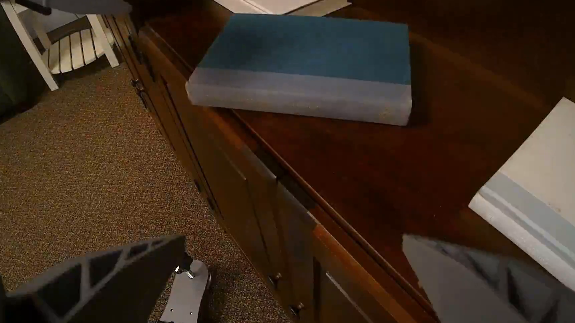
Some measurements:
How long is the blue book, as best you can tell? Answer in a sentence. I'd say 9.4 inches.
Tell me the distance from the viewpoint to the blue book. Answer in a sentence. I'd estimate 14.3 inches.
